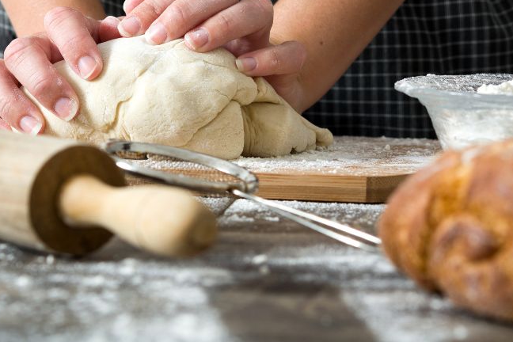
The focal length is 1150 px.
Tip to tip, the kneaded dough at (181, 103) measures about 0.255 m.
